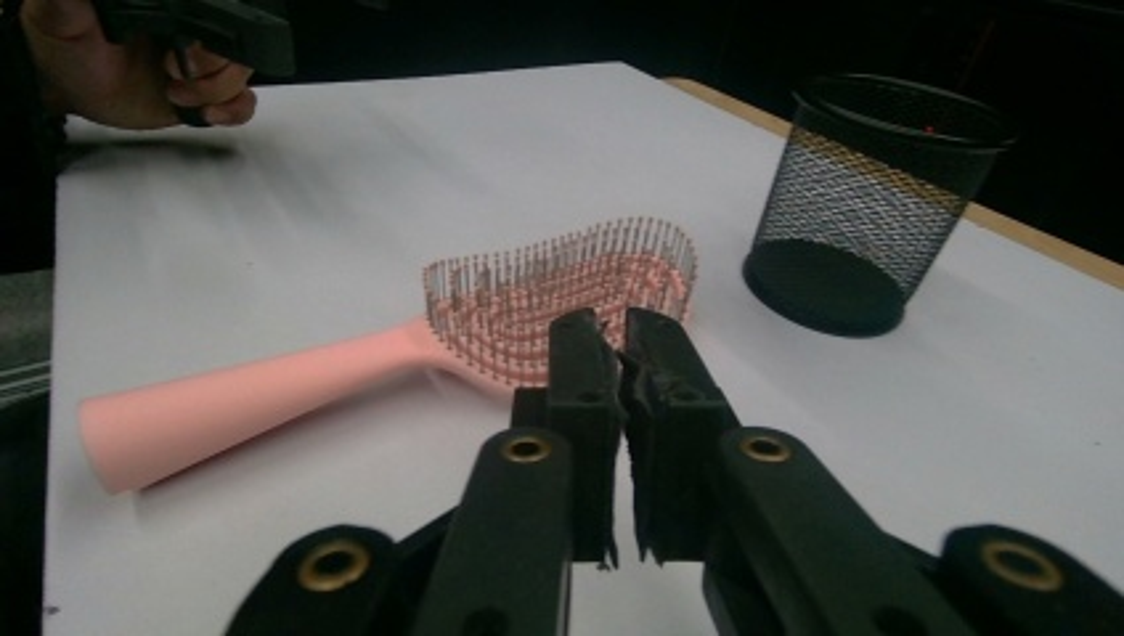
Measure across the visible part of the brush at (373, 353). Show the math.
Physical size: about 22.5 cm
Opposite edges: (81, 426), (695, 273)
Size in pixels = sqrt((695 - 81)^2 + (426 - 273)^2) = 633 px
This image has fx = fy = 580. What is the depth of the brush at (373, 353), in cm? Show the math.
Distance from the camera = focal length * physical size / size in pixels = 580 * 22.5 / 633 = 20.6 cm
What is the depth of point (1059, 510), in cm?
20.4
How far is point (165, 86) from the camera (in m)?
0.311
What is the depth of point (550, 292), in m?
0.259
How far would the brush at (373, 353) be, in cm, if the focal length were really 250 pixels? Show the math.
Distance from the camera = focal length * physical size / size in pixels = 250 * 22.5 / 633 = 8.9 cm
